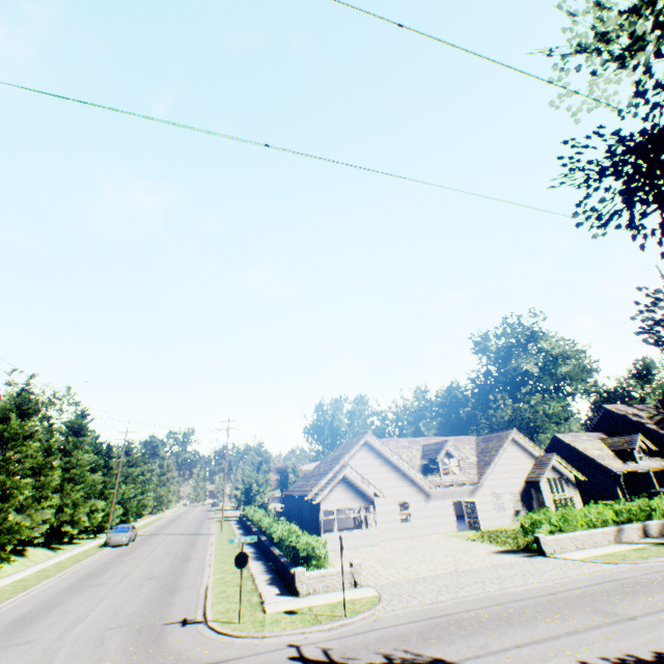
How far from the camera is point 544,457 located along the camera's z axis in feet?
101

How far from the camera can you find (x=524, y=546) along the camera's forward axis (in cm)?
1978

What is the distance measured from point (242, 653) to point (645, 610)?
479 inches

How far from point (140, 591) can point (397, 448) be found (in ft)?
73.0

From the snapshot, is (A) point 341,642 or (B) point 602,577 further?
(B) point 602,577

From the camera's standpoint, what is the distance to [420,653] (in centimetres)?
861

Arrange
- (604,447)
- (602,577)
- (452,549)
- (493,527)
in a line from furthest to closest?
(604,447) > (493,527) > (452,549) > (602,577)

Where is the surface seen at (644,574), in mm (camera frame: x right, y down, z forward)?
(12675, 9817, 13453)

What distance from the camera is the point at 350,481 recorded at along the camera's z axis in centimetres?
2448

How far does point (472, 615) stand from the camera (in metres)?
10.6

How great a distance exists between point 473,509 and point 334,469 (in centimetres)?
1200

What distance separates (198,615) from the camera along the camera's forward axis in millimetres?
12352

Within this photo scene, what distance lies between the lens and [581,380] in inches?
3044

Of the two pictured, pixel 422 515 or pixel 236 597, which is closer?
pixel 236 597

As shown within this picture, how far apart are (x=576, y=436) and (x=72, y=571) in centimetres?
5008

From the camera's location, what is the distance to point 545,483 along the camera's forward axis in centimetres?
2939

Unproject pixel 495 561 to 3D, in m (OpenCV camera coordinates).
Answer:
(8.32, 11.70, 16.91)

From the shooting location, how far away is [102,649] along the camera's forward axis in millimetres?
10008

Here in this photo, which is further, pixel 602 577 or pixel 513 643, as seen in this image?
pixel 602 577

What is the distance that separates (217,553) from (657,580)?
79.0 ft

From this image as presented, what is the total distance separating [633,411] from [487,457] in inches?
1114

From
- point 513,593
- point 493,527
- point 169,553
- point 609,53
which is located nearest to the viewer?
point 609,53

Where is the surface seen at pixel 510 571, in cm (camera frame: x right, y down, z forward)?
(804, 1074, 1491)
